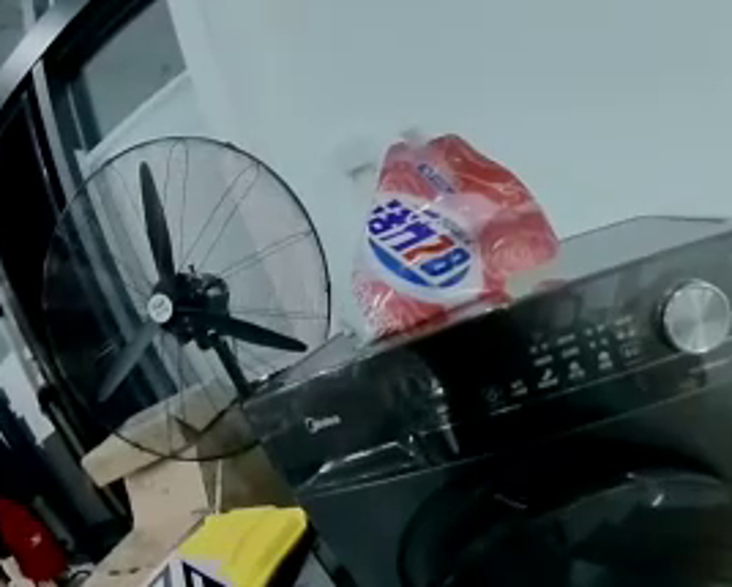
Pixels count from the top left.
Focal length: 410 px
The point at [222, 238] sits 1106 millimetres from the camera.
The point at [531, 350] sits 348 millimetres from the camera.
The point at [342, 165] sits 1221 millimetres from the camera.
